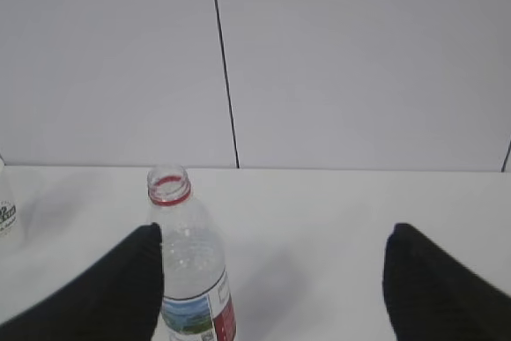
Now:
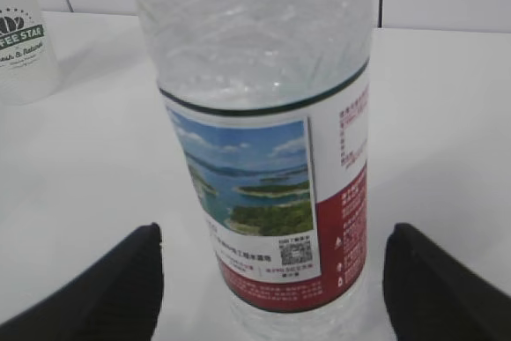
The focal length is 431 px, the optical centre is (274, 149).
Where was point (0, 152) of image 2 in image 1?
[1, 298]
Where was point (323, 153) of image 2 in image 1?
[214, 303]
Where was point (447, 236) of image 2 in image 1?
[274, 307]
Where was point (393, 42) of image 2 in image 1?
[246, 181]
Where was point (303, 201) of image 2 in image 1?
[208, 319]
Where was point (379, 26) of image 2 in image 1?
[238, 167]
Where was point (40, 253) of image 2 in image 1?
out of view
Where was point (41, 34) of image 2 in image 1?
[14, 211]
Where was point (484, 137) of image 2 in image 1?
[292, 246]
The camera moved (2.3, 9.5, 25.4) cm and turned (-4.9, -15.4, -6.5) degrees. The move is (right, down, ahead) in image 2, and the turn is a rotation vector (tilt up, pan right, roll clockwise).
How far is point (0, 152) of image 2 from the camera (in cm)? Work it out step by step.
In image 1: (1, 298)
Lens distortion: small
Without the rotation = (1, 298) rotated by (4.9, 15.4, 6.5) degrees = (136, 222)
Disparity in x = 136 − 0 = 136 px
Pixels from centre = 136 − 274 = -138 px
Depth = (focal length × move right − pixels from centre × move ahead) ÷ disparity = (431 × 2.3 − (-138) × 25.4) ÷ 136 = (991.3 − (-3505.2)) ÷ 136 = 4496.5 ÷ 136 = 33.1 cm
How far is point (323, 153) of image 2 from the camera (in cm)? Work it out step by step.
In image 1: (214, 303)
Lens distortion: small
Without the rotation = (214, 303) rotated by (4.9, 15.4, 6.5) degrees = (316, 261)
Disparity in y = 261 − 153 = 108 px
Pixels from centre = 261 − 149 = 112 px
Depth = (focal length × move down − pixels from centre × move ahead) ÷ disparity = (431 × 9.5 − 112 × 25.4) ÷ 108 = (4094.5 − 2844.8) ÷ 108 = 1249.7 ÷ 108 = 11.6 cm
